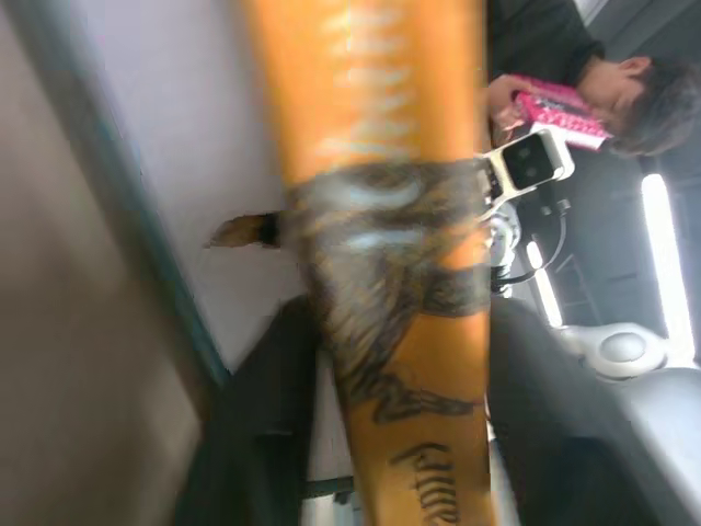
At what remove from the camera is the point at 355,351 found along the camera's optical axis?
67mm

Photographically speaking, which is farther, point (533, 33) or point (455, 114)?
point (533, 33)

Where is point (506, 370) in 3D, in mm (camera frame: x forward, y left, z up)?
(64, -23, -16)

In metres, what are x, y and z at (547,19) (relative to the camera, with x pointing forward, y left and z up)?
(0.925, -0.424, 0.532)

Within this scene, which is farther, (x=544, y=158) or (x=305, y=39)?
(x=544, y=158)

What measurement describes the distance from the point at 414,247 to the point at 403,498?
0.151ft

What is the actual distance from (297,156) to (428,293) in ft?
0.089

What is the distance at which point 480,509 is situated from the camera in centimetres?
7.5

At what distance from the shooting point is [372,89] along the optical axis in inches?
2.27

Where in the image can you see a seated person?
[613,88]

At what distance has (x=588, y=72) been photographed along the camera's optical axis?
93.4cm

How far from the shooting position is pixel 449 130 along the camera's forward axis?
0.195ft

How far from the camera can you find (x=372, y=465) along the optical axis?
0.074 m

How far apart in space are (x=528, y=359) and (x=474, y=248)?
1.8 cm

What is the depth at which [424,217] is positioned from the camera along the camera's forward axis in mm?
61

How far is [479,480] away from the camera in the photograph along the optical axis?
0.073m

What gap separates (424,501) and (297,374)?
0.034 metres

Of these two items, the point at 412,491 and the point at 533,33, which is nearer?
the point at 412,491
